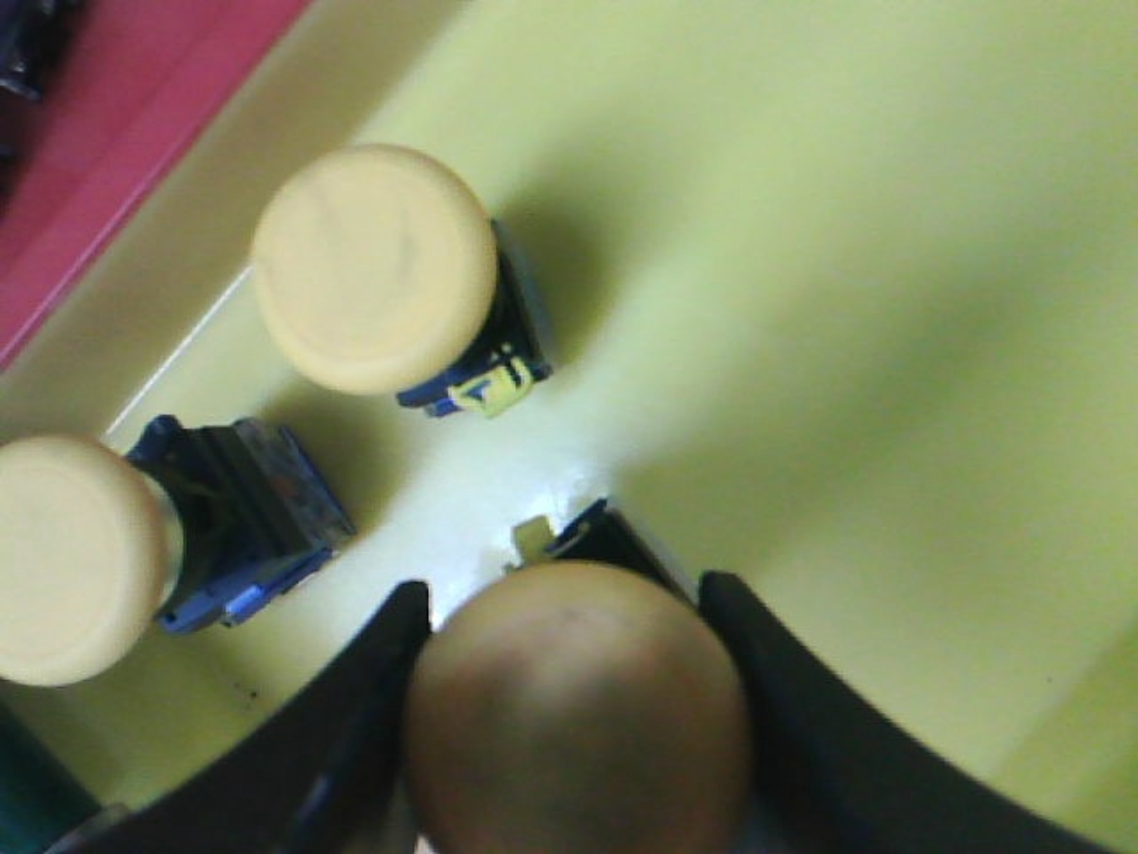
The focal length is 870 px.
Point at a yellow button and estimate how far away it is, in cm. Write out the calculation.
Pixel: (374, 244)
Endpoints: (346, 151), (406, 389)
Span in pixels = √((406 - 346)² + (389 - 151)²) = 245 px
Real span ≈ 3.7 cm
Depth = focal length × real span / span in pixels = 870 × 3.7 / 245 = 13.1 cm
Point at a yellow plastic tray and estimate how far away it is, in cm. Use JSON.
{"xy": [827, 232], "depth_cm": 19.4}
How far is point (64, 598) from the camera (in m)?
0.13
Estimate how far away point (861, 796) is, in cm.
6.7
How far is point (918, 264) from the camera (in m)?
0.19
